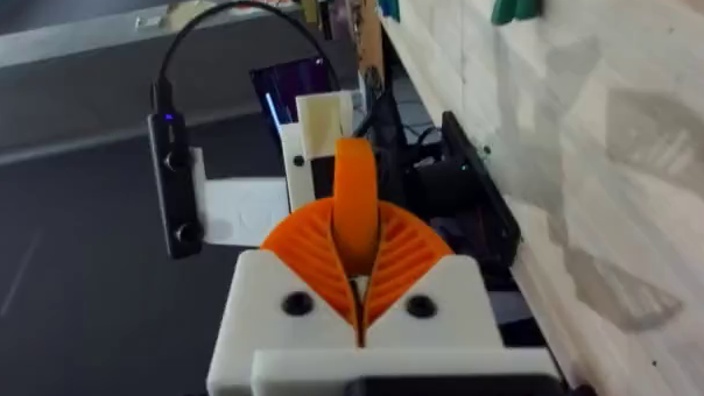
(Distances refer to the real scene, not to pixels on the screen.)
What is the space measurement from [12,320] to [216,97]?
2.969 metres

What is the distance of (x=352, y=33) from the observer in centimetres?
274.3

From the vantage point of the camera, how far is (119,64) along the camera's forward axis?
147.15 inches

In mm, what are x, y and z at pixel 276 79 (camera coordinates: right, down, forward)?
(-401, -633, 2257)

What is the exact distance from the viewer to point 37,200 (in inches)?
117.11

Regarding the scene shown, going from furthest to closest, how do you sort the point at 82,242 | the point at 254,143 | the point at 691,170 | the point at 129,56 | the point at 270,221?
the point at 254,143, the point at 129,56, the point at 82,242, the point at 270,221, the point at 691,170

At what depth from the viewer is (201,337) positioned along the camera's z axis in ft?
7.315

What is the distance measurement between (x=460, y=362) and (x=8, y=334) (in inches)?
114.83

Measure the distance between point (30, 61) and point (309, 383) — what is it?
458.5 cm

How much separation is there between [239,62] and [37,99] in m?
1.855

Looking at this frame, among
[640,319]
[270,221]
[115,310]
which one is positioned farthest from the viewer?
[115,310]

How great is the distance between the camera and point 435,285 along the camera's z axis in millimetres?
150

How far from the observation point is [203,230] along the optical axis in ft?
1.204

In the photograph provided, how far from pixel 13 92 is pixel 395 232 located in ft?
15.659

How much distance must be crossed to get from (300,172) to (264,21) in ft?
14.118

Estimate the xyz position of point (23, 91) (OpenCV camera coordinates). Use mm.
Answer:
(-2927, -954, 3750)

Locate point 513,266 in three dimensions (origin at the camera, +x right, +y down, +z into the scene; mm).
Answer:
(167, 71, 446)

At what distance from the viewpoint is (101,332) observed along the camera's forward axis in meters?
2.284

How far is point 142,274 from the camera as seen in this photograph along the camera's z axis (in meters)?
2.469

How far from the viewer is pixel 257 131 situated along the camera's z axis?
450.8cm

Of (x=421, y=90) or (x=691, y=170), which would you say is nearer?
(x=691, y=170)

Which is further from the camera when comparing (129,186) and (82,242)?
(129,186)

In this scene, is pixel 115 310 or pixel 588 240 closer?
pixel 588 240
